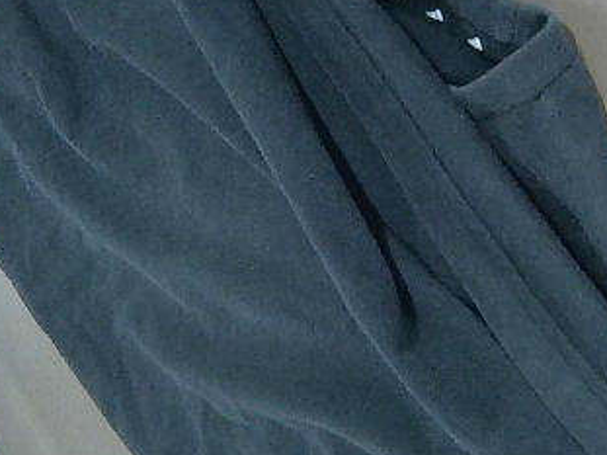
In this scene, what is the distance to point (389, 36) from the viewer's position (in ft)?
1.054

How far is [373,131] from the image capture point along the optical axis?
0.346 meters

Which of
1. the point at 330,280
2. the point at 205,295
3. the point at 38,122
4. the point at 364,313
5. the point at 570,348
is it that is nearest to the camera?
the point at 570,348

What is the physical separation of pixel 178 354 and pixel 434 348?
0.179m

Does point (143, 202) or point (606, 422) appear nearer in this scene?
point (606, 422)

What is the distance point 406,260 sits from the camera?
0.351 meters

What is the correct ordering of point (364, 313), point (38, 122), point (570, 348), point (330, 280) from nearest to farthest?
point (570, 348), point (364, 313), point (330, 280), point (38, 122)

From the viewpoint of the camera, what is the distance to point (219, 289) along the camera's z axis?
443mm

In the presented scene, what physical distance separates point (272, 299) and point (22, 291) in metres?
0.210

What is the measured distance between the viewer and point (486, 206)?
0.324 m

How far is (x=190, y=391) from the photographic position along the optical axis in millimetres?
487

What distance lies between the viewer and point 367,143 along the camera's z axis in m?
0.352

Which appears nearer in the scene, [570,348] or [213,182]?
[570,348]

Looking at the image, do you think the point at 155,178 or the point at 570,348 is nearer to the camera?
the point at 570,348

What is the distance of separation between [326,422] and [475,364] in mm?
96

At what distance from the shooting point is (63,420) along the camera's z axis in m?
0.595

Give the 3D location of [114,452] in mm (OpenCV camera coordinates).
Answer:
(-115, 137, 567)

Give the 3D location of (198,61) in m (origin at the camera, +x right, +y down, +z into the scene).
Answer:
(-0.046, -0.073, 0.401)

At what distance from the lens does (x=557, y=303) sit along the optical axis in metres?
0.310

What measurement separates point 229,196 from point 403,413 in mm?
125

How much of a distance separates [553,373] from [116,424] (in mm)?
314

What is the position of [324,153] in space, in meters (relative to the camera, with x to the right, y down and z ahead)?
(0.009, -0.029, 0.356)

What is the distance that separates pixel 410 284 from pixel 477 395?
0.162ft
